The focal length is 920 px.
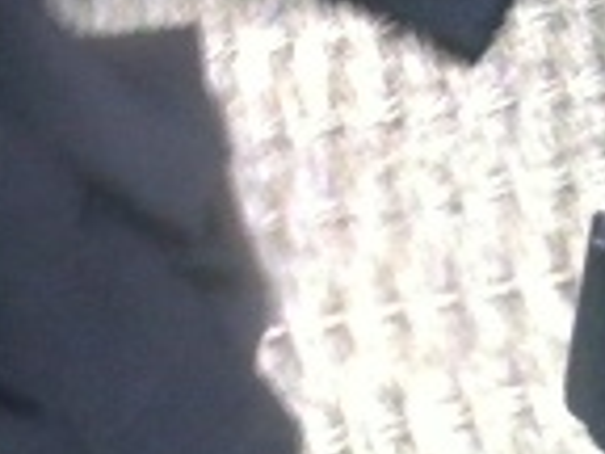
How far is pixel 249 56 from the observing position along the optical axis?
0.217 meters

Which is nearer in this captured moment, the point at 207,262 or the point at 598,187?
the point at 207,262

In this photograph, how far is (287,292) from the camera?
197mm

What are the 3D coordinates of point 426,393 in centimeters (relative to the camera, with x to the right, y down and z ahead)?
(2.4, 3.4, 19.5)

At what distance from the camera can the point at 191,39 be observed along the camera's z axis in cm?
21.4

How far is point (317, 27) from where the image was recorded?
0.225m

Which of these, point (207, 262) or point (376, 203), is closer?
point (207, 262)

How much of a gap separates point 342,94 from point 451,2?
3.5cm

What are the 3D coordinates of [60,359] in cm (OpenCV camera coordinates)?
(-4.4, 2.4, 16.3)

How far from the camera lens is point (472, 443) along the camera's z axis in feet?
0.635

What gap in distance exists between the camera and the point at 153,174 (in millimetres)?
176

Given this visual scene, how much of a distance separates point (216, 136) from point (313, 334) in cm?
4.7

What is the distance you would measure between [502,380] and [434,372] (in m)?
0.014

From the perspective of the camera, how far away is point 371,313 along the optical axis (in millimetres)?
199

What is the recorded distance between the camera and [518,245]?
214mm

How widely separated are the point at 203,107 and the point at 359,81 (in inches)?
1.54

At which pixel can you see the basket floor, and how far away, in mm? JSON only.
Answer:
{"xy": [468, 397], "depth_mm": 197}

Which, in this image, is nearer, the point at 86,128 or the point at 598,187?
the point at 86,128
